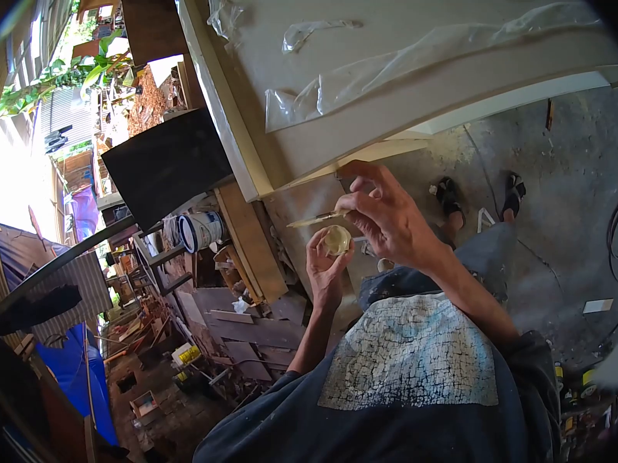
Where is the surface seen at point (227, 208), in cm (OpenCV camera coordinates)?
(-44.0, -12.6, 123.3)

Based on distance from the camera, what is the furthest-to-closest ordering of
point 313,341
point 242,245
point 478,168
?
point 242,245, point 478,168, point 313,341

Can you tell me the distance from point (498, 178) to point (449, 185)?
0.28m

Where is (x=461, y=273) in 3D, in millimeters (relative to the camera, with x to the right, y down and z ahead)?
(194, 53, 254)

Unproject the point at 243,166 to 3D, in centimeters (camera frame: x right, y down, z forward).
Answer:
(-5.4, -5.3, 18.4)

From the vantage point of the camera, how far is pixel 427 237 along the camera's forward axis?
0.26 metres

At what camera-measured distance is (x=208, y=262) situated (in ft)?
6.25

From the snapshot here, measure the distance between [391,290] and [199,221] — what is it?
988 millimetres

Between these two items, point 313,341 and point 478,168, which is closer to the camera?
point 313,341

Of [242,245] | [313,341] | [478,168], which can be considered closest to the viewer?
[313,341]

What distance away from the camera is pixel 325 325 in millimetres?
435

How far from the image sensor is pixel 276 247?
4.465ft

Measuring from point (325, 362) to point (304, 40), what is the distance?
31.5 cm

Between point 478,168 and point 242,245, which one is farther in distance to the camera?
point 242,245

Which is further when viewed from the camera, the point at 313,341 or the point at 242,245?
the point at 242,245

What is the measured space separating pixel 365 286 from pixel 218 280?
5.718ft

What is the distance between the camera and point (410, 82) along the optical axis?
103 mm

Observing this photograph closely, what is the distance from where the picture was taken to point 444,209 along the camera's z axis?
1035 millimetres

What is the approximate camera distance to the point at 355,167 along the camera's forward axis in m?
0.26

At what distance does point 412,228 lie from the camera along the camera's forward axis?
0.25 metres

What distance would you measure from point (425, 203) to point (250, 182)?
3.944ft

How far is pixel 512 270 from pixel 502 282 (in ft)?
0.35

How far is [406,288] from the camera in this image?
47.8cm
